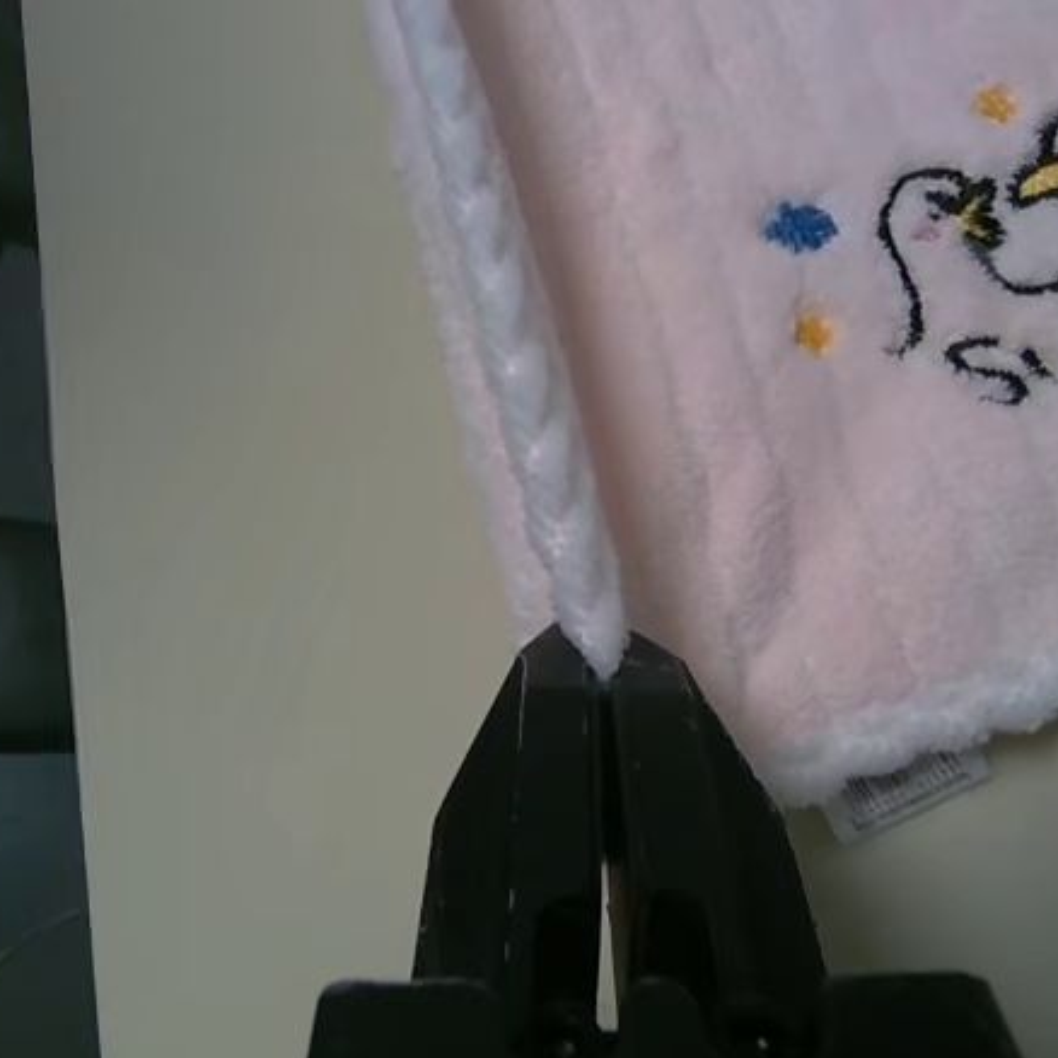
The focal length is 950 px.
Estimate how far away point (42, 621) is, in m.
0.370
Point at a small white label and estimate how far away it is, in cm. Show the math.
Pixel: (902, 793)
Opposite edges: (830, 822), (982, 754)
Span in pixels = sqrt((982 - 830)^2 + (822 - 754)^2) = 167 px
Real span: about 2.3 cm
Depth = focal length * real span / span in pixels = 950 * 2.3 / 167 = 13.1 cm
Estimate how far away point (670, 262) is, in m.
0.147
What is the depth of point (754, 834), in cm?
8.7
